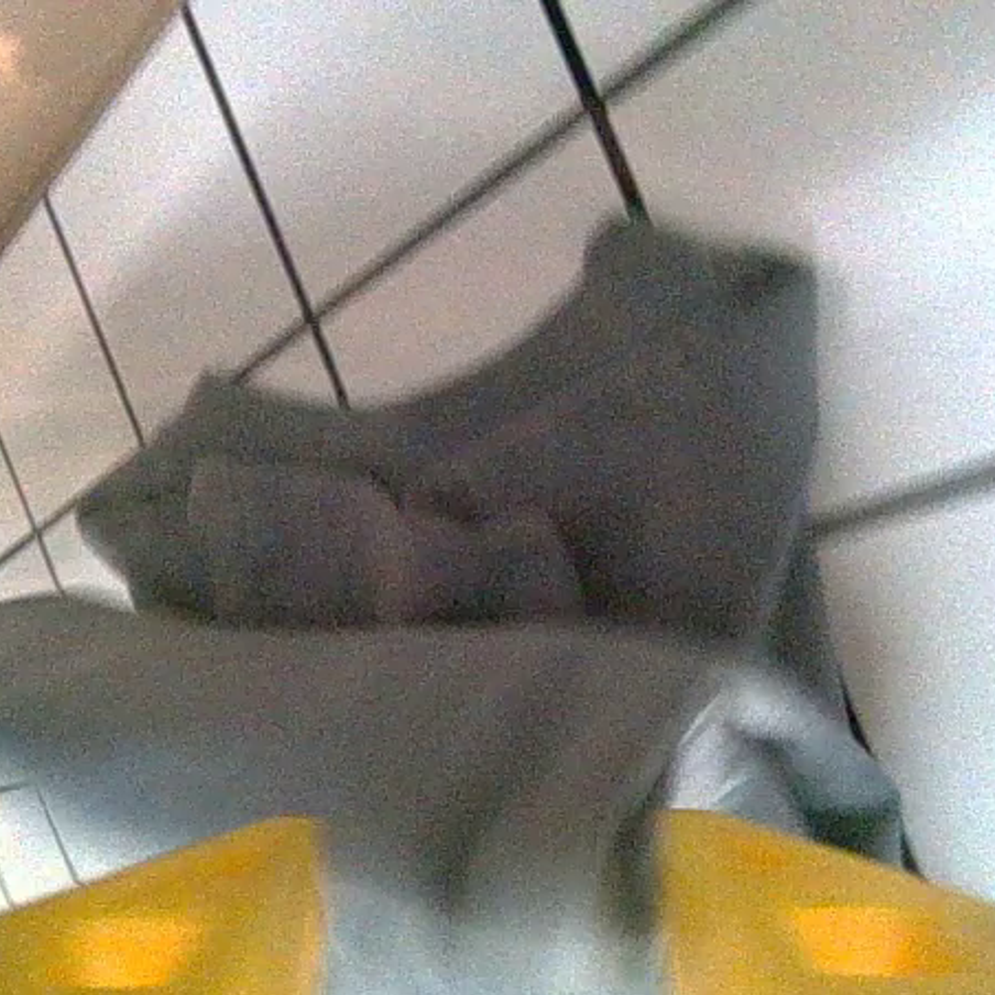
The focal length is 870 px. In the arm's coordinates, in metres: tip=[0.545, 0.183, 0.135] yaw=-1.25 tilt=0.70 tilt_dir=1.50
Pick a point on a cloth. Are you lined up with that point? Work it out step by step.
Cloth: pixel (646, 463)
Going straight down, the gripper lands at: (812, 607)
Offset right in the image ≈ -0.037 m
Offset up in the image ≈ 0.028 m
Image right, in the arm's axes = (cos(yaw), sin(yaw)) = (cos(-1.25), sin(-1.25)) = (0.315, -0.949)
Image up, in the arm's axes = (-sin(yaw), cos(yaw)) = (0.949, 0.315)
Move = offset right × image right + offset up × image up = -0.037 × (0.315, -0.949) + 0.028 × (0.949, 0.315) = (0.015, 0.044) m
Target = tip + move = (0.545, 0.183) + (0.015, 0.044) = (0.560, 0.227) m
Length of the move = √(0.015² + 0.044²) = 0.046 m
Lined up (within 0.02 m)? 0.046 ≥ 0.02, so no
